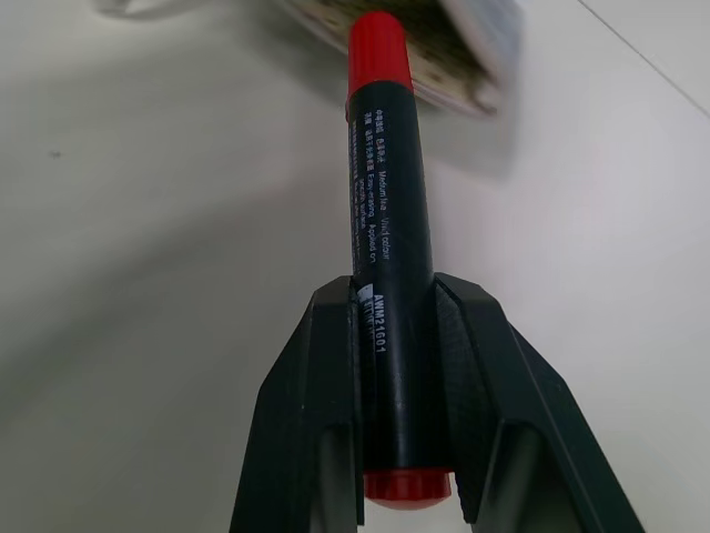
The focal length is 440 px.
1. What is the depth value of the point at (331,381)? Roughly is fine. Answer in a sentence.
In this image, the depth of the point at (331,381) is roughly 6 centimeters.
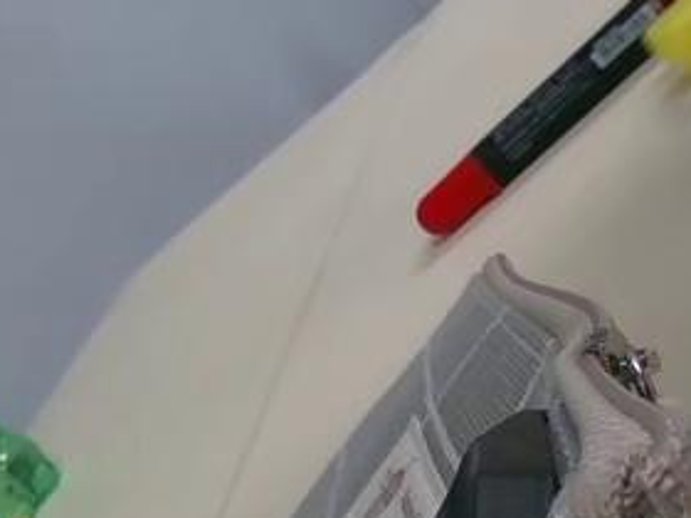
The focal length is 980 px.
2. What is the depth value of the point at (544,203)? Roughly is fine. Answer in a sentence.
In this image, the depth of the point at (544,203) is roughly 33 centimeters.
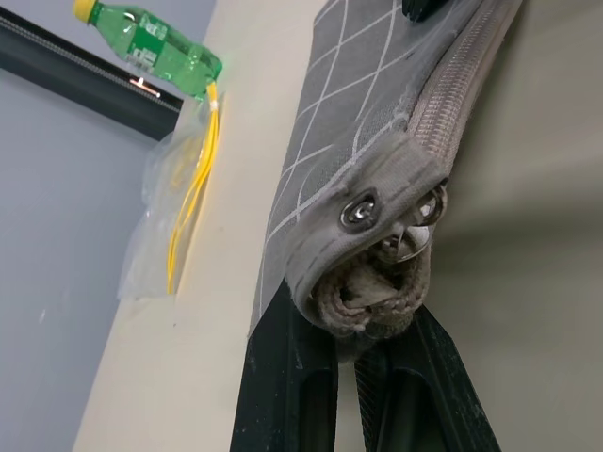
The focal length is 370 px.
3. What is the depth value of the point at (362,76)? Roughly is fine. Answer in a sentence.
In this image, the depth of the point at (362,76) is roughly 15 centimeters.
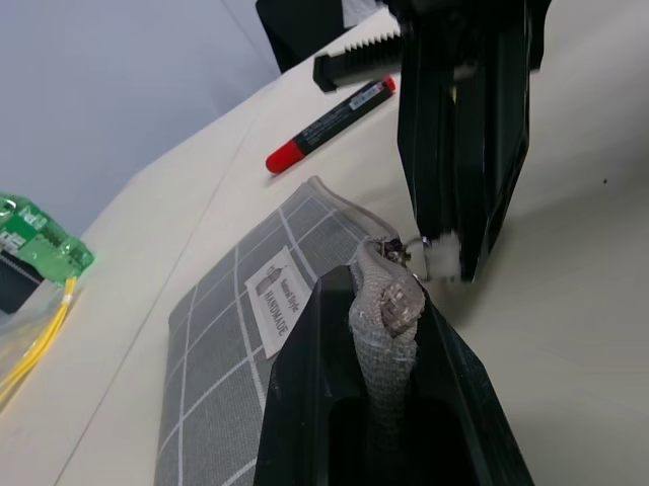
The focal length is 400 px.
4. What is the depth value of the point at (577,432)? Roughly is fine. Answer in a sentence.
In this image, the depth of the point at (577,432) is roughly 10 centimeters.
